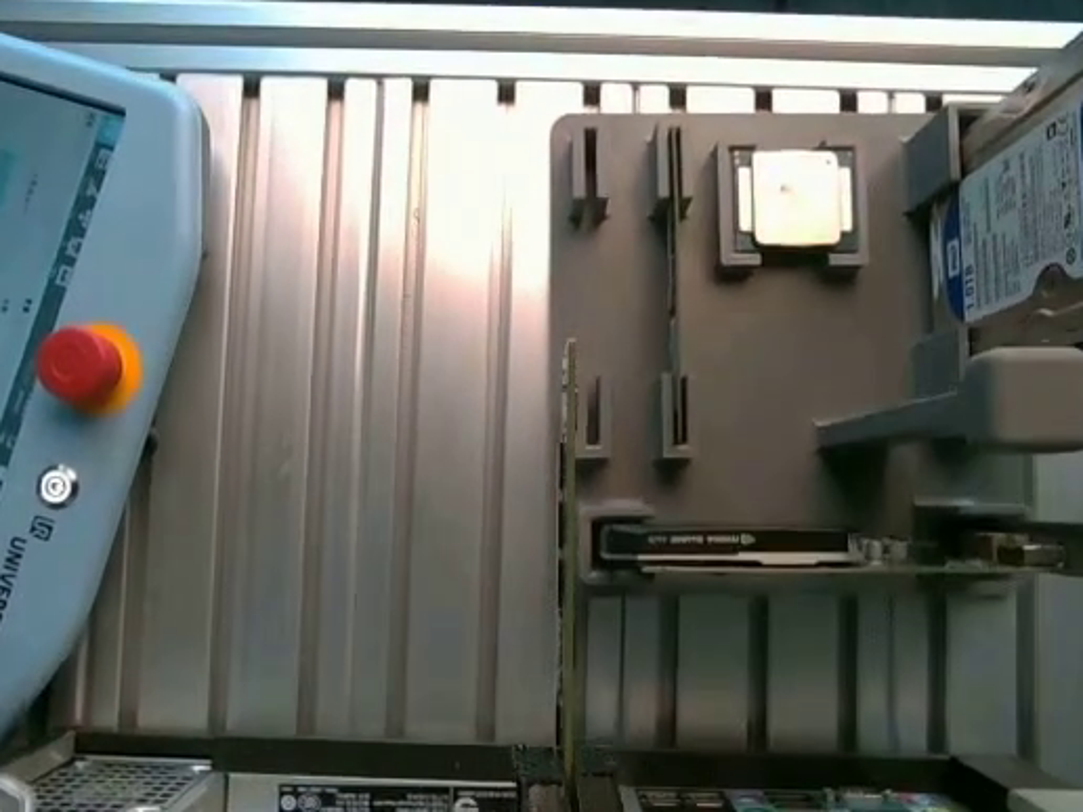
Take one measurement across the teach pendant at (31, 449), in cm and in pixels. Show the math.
Physical span ≈ 27.3 cm
Opposite edges: (31, 43), (31, 701)
Span in pixels = 701 − 43 = 658 px
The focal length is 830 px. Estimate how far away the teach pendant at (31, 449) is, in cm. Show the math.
Depth = focal length × physical span ÷ span in pixels = 830 × 27.3 ÷ 658 = 34.4 cm
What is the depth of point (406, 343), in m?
0.374
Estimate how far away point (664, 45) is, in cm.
38.8
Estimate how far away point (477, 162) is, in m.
0.380
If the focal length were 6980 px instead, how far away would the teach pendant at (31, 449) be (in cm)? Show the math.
Depth = focal length × physical span ÷ span in pixels = 6980 × 27.3 ÷ 658 = 289.6 cm
